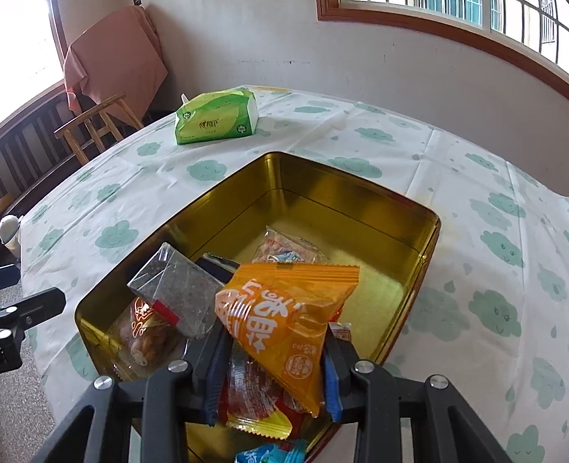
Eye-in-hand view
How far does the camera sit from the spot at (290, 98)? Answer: About 539 millimetres
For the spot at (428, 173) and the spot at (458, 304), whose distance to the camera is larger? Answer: The spot at (428, 173)
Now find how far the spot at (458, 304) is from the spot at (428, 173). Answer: About 196 millimetres
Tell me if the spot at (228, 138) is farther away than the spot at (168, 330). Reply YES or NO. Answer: YES
